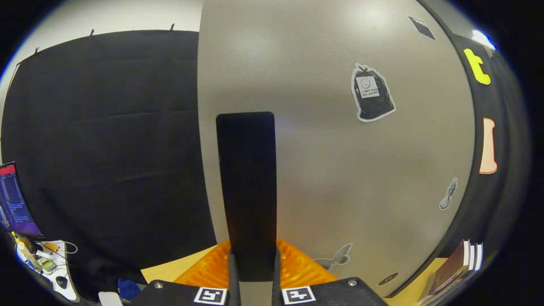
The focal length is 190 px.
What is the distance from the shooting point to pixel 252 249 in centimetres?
11.2

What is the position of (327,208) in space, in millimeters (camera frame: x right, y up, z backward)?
(46, -51, -141)

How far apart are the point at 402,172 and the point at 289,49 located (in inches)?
5.98

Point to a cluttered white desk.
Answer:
(52, 268)

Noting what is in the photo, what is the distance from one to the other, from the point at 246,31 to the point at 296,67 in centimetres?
6.1

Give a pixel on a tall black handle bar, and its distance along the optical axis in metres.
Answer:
[246,177], 0.106 metres

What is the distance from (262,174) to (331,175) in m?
0.061

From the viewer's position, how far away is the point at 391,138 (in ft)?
0.435

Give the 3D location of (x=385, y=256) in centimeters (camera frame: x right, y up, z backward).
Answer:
(12.6, -12.4, -14.3)

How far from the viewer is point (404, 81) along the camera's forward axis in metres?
0.123

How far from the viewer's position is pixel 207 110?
0.134 meters

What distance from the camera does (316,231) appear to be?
0.143m

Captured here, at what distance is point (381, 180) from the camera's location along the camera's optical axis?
13.7 cm

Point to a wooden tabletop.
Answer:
(163, 271)

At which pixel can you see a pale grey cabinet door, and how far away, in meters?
(334,165), 0.138 meters

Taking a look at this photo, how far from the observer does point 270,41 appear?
131 millimetres

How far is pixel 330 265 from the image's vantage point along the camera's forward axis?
0.482ft

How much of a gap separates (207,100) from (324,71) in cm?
9.5

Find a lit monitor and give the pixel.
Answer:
(9, 199)
